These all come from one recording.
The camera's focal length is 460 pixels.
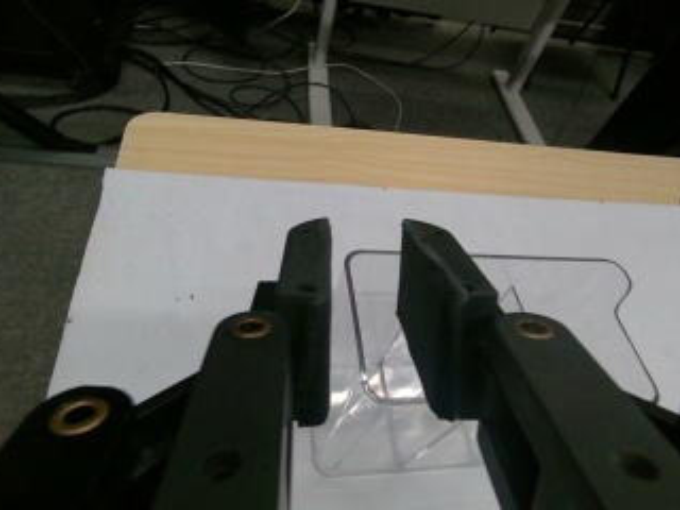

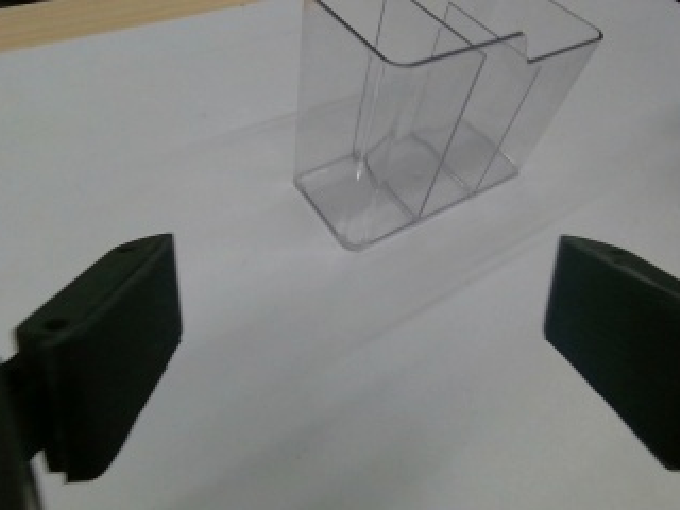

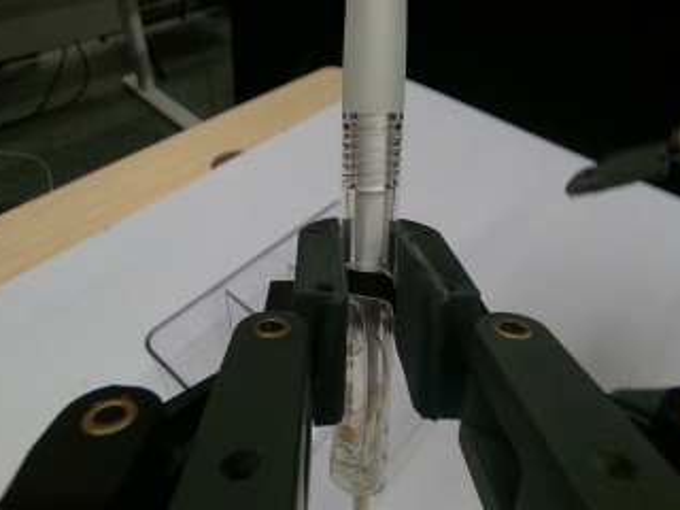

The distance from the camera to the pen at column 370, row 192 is 0.093 m.
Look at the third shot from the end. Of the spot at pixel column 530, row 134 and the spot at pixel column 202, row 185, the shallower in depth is the spot at pixel column 202, row 185.
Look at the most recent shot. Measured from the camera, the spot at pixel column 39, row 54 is 1.759 m away.
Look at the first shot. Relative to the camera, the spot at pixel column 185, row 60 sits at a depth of 1.560 m.
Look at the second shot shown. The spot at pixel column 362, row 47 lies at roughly 0.152 m from the camera.
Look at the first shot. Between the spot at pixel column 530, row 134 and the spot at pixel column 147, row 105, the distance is 1.245 m.
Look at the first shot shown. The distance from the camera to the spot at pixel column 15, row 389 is 0.845 m.
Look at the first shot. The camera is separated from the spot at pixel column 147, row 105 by 1.436 m.
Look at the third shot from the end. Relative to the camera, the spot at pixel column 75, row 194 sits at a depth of 1.152 m.
